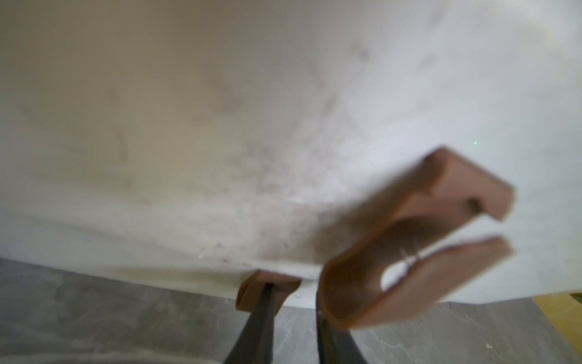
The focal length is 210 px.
(1) Which is the more distant of the spot at (398, 350) and the spot at (453, 311)?
Solution: The spot at (453, 311)
(2) Depth-wise, which is further back, the spot at (80, 345) or the spot at (425, 334)?
Solution: The spot at (425, 334)
(3) How far away from the viewer does the spot at (54, 321) sit (cm)? Round it. Say it as you would aloud.
Solution: Nine centimetres
